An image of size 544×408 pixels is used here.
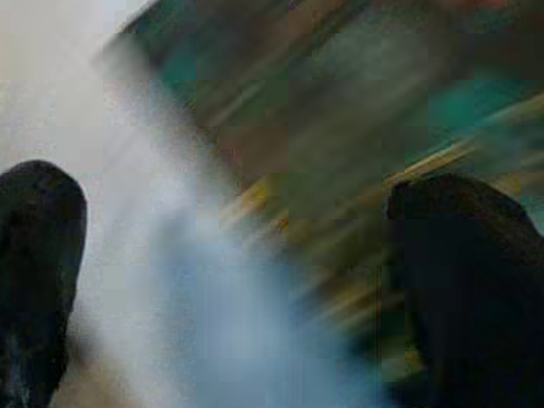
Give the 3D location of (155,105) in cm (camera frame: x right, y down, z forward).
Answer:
(-3.8, -3.2, 18.6)

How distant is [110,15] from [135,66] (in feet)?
0.07

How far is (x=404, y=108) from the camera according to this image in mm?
168

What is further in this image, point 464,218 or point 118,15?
point 118,15

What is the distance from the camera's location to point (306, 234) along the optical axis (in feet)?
0.57

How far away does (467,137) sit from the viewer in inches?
6.48

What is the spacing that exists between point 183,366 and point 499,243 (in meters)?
0.13

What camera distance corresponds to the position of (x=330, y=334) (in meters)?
0.17

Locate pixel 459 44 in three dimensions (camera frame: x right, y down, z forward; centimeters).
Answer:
(5.1, -4.4, 16.7)

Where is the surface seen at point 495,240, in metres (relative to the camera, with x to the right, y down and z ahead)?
(0.028, 0.004, 0.080)

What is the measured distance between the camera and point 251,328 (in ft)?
0.58

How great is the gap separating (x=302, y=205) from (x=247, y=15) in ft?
0.20

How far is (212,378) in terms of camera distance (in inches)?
7.21

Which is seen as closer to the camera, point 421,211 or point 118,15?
point 421,211

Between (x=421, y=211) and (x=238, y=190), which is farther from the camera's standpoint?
(x=238, y=190)

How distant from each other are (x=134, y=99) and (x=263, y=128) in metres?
0.05

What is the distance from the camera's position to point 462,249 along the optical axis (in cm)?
8.3

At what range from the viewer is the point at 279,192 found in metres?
0.17

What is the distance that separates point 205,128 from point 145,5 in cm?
5.1

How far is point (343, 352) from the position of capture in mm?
173

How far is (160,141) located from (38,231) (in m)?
0.11
